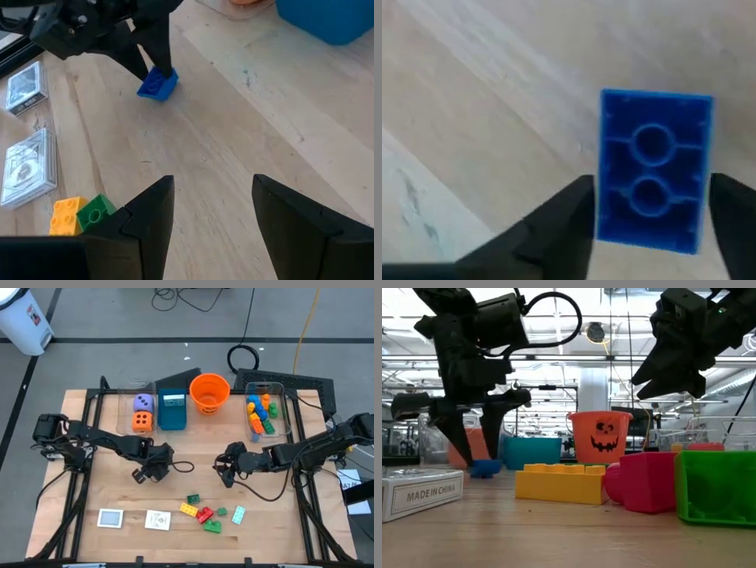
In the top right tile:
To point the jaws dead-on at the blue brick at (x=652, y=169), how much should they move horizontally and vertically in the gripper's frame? right: 0.000 m, up: 0.009 m
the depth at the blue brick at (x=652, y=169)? 0.101 m
